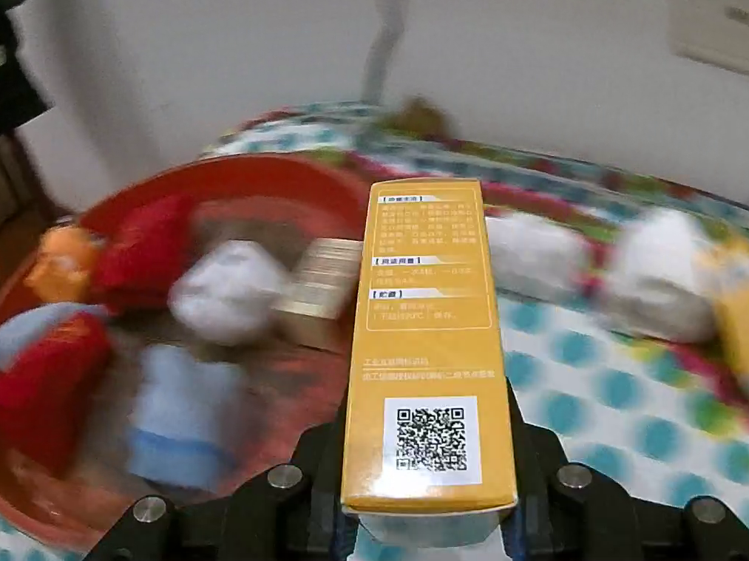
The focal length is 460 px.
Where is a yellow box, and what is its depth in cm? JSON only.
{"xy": [427, 441], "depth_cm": 7.9}
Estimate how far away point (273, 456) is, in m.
0.18
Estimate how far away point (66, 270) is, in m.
0.22
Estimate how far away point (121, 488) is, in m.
0.16
